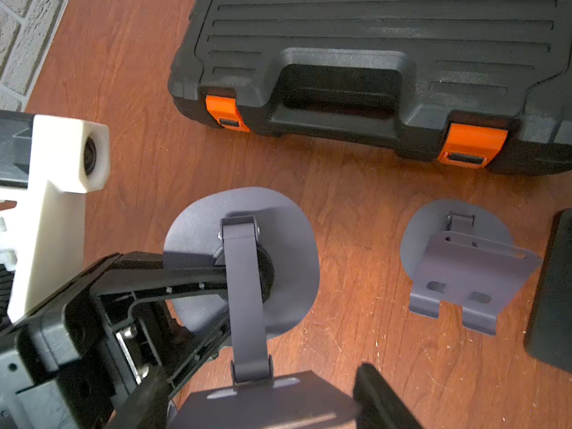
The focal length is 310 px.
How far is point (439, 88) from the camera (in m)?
0.229
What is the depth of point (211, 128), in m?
0.385
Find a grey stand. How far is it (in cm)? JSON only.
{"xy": [466, 267], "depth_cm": 20.4}
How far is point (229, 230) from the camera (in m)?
0.148
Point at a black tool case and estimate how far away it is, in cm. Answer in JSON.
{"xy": [376, 44], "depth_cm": 25.4}
